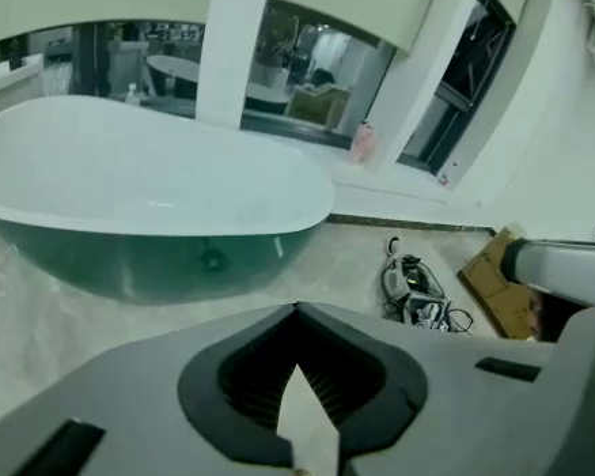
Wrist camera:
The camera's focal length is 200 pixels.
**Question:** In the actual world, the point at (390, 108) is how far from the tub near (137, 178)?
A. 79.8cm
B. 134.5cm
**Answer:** B

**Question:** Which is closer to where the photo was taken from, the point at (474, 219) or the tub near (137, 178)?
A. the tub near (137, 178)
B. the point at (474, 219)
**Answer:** A

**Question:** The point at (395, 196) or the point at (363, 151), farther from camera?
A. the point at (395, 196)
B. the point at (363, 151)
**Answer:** A

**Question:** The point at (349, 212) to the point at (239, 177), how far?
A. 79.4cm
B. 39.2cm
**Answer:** A

